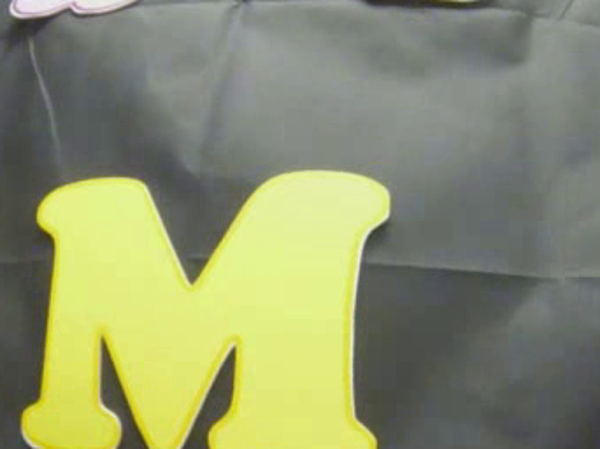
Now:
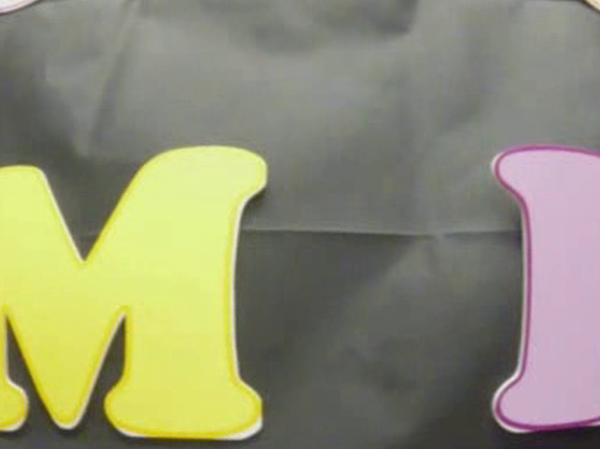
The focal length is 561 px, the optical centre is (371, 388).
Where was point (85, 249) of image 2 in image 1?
[192, 272]
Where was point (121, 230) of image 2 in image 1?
[233, 255]
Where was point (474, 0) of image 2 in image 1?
[584, 32]
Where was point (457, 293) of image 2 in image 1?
[578, 339]
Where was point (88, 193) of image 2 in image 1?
[196, 212]
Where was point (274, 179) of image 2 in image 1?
[396, 211]
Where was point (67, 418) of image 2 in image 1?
[165, 448]
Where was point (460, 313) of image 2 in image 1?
[581, 359]
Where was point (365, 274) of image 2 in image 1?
[487, 315]
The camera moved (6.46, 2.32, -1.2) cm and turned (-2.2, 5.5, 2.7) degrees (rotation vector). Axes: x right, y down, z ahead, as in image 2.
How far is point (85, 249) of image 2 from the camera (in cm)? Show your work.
Same point in image 1: (192, 272)
Lens distortion: too large to triangulate
Estimated depth ≈ 52.6 cm
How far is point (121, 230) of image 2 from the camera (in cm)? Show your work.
Same point in image 1: (233, 255)
Lens distortion: too large to triangulate
Estimated depth ≈ 52.6 cm
